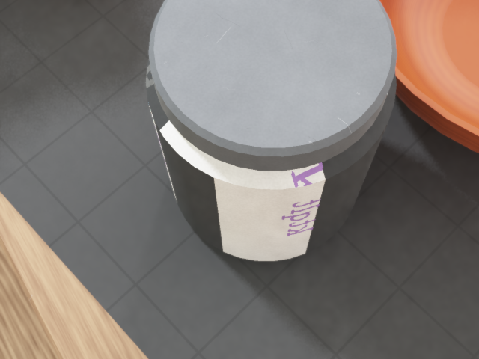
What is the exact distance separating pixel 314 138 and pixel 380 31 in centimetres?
4.6

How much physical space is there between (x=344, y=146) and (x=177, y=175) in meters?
0.070

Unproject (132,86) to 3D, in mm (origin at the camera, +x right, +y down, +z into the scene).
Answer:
(-56, -48, 336)

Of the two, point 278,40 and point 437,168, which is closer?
point 278,40

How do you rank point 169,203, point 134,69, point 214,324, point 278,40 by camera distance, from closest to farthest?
point 278,40, point 214,324, point 169,203, point 134,69

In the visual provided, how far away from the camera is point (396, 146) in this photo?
320 mm

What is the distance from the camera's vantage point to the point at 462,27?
343mm

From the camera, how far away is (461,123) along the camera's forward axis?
0.262 metres

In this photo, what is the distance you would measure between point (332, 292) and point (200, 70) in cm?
13.1

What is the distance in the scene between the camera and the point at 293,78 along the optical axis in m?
0.208

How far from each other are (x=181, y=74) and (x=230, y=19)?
0.087 feet

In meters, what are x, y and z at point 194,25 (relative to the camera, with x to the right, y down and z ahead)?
(-0.015, -0.051, 0.216)

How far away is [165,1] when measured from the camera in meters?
0.222

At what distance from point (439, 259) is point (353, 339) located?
0.182ft

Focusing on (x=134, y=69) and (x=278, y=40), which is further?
(x=134, y=69)

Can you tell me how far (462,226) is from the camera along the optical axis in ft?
0.996

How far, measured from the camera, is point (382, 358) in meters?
0.280

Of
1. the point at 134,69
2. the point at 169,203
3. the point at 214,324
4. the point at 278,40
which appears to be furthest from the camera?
the point at 134,69

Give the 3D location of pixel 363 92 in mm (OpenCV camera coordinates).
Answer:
(39, -28, 205)

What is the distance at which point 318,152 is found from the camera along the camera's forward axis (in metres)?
0.202

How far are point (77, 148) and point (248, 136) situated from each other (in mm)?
149

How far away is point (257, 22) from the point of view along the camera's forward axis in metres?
0.217
